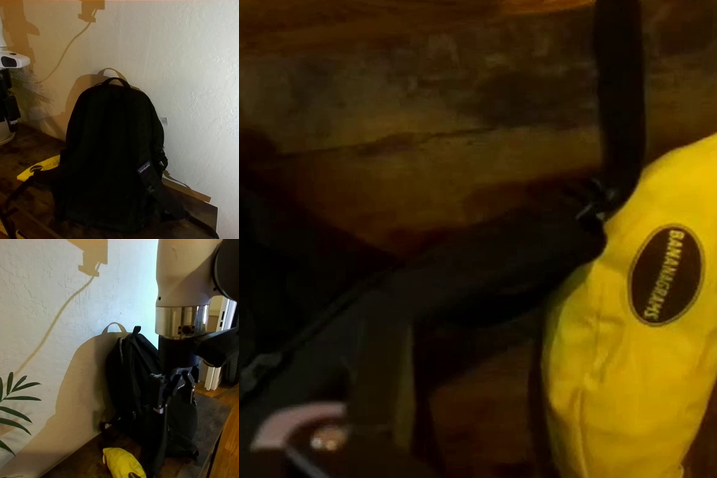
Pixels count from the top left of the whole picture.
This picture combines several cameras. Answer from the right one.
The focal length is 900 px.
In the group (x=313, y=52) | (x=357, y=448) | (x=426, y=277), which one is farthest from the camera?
(x=313, y=52)

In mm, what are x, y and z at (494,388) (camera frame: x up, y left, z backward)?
(-79, -9, -470)

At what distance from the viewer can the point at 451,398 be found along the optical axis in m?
0.473

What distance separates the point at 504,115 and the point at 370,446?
331mm

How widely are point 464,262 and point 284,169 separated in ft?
0.397

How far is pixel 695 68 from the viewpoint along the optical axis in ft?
1.381

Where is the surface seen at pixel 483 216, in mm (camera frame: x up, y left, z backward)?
(11, -3, -444)

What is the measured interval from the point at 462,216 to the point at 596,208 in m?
0.080

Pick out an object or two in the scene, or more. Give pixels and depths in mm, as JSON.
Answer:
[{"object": "yellow cloth pouch", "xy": [639, 363], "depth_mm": 410}]

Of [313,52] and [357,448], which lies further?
[313,52]

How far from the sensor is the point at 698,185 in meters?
0.402

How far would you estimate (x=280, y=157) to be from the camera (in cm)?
44.3

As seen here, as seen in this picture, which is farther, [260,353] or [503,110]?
[503,110]

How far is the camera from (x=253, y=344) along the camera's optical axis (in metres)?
0.377

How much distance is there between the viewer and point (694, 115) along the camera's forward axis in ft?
1.400

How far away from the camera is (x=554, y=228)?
385 millimetres

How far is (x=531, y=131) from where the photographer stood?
43.3cm

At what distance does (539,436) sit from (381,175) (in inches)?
6.39
